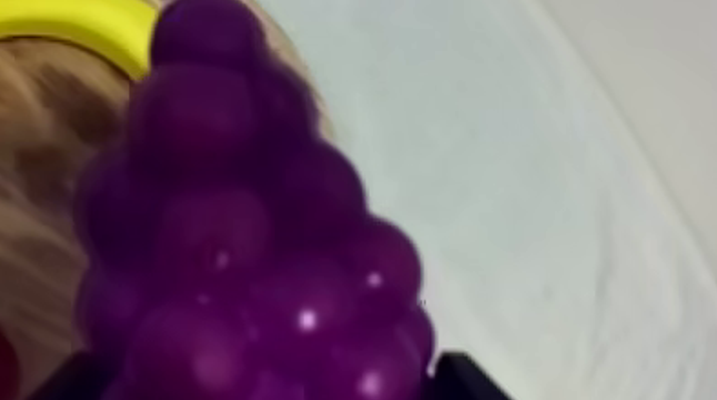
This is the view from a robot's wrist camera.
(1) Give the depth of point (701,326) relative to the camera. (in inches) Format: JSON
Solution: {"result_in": 16.3}
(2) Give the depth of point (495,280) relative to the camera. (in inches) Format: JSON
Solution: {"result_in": 14.2}
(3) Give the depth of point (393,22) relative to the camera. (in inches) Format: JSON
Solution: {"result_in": 14.6}
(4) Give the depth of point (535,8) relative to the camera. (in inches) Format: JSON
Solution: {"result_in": 15.7}
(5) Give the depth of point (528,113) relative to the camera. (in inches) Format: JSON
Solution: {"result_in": 15.2}
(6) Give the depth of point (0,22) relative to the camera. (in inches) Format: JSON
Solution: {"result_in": 9.9}
